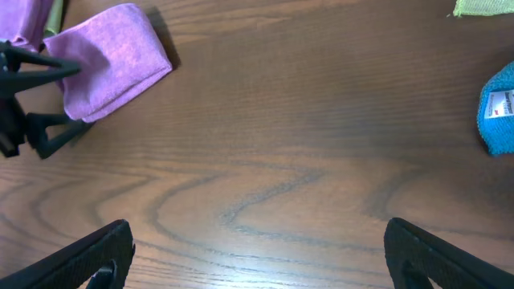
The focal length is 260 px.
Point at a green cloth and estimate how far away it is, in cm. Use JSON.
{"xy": [52, 27], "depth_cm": 44.0}
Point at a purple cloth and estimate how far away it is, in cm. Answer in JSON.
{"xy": [115, 46], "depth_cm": 32.8}
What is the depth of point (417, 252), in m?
0.076
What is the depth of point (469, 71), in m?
0.224
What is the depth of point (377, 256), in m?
0.214
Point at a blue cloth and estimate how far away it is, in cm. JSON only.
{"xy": [495, 128], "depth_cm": 20.3}
